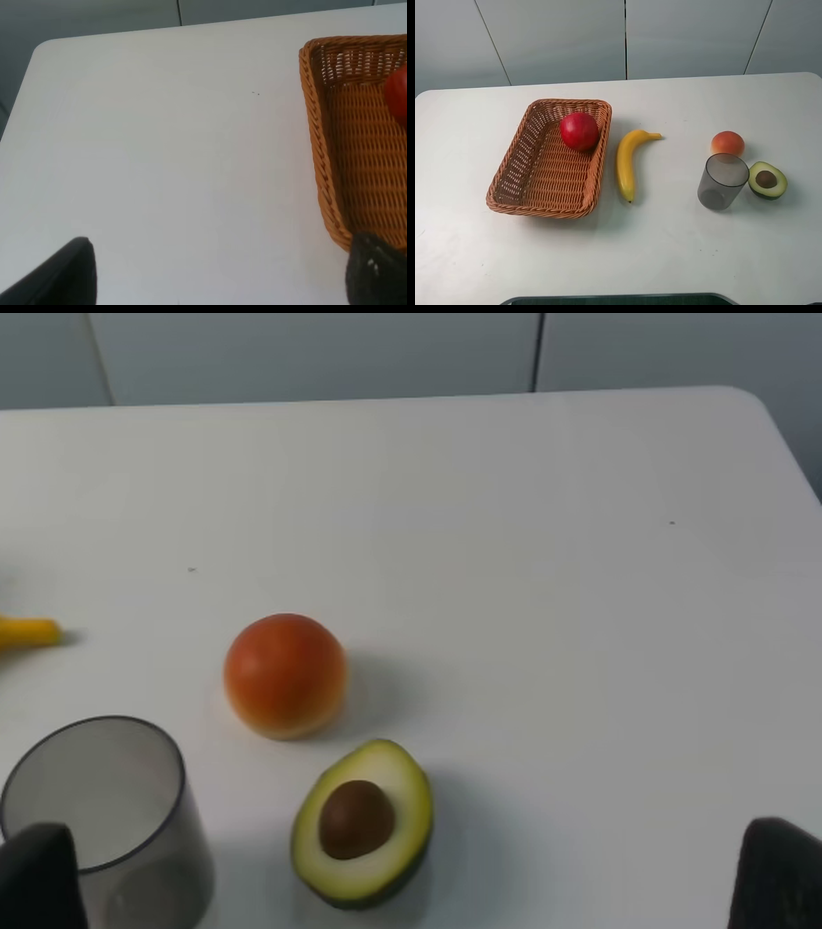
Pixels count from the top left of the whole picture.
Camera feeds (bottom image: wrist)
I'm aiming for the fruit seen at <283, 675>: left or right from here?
Left.
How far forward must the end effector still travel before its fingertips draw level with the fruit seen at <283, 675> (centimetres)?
27.9 cm.
